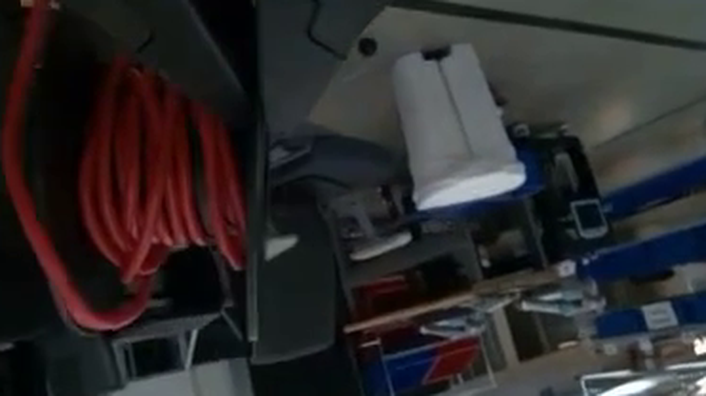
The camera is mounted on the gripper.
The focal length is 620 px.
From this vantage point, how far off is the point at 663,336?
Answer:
Seen from the camera, the point at 663,336 lies at a depth of 5.30 meters.
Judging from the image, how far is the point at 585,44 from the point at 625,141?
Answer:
The actual distance between the point at 585,44 and the point at 625,141 is close to 2.23 meters.
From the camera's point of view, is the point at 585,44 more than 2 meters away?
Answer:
Yes
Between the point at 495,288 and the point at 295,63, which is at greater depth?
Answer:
Of the point at 495,288 and the point at 295,63, the one sitting further away is the point at 495,288.
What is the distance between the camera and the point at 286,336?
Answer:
The point at 286,336 lies at roughly 2.17 meters from the camera.
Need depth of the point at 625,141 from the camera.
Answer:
The point at 625,141 has a depth from the camera of 4.91 meters.
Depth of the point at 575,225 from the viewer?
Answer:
The depth of the point at 575,225 is 3.78 meters.
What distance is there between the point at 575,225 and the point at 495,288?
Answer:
The direct distance between the point at 575,225 and the point at 495,288 works out to 0.71 meters.
